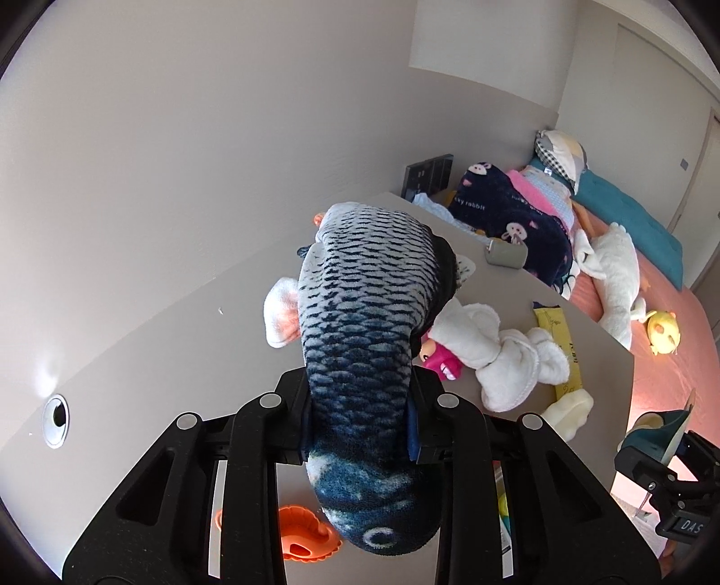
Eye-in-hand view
Figure out whether the surface at [266, 200] or the desk near [189, 360] is nearer the camera.
[A] the surface at [266, 200]
[B] the desk near [189, 360]
Answer:
[B]
Answer this for the image: the plush fish near [364, 324] closer to the camera than the surface at [528, 121]?
[A] No
[B] Yes
Answer:
[B]
How far from the camera would you say the surface at [465, 91] is?
[A] 441 millimetres
[B] 834 millimetres
Answer:
[A]
The surface at [435, 446] and the surface at [296, 58]: which of them is farther from the lens?
[A] the surface at [435, 446]
[B] the surface at [296, 58]
Answer:
[B]
Does the surface at [432, 431] fall at a range of less than 90 millimetres from the camera?
[A] No
[B] Yes
Answer:
[B]
